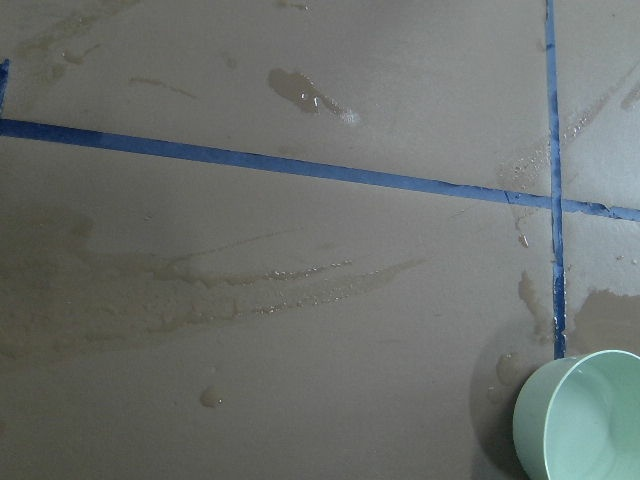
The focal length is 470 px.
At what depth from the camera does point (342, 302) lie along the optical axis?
1.020ft

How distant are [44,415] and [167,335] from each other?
7.5 cm

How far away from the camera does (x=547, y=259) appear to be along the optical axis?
0.364 m

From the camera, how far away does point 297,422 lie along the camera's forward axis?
29.3 cm

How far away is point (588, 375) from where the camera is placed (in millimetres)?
352

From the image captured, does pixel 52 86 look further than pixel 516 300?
No

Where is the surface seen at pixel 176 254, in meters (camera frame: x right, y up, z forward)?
(-0.088, -0.007, 0.283)

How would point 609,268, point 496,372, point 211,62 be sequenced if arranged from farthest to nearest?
point 609,268 → point 496,372 → point 211,62

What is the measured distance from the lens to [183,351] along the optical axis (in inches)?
10.93

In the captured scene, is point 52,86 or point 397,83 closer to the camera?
point 52,86

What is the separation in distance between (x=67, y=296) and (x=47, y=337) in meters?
0.024

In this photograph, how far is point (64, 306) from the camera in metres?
0.262

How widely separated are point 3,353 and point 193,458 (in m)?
0.120

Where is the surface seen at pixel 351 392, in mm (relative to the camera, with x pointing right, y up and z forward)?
(20, -98, 305)

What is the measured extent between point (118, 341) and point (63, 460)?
68mm

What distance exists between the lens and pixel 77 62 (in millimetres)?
280

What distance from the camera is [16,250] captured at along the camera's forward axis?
25.9 cm

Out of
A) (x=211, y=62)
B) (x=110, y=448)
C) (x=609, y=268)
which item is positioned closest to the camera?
(x=110, y=448)

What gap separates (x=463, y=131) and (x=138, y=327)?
0.878 feet

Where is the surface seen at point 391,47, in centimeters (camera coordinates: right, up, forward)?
(5.3, 14.5, 34.6)

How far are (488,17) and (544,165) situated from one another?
0.128m

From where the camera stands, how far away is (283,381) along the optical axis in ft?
0.961

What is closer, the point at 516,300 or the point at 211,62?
the point at 211,62
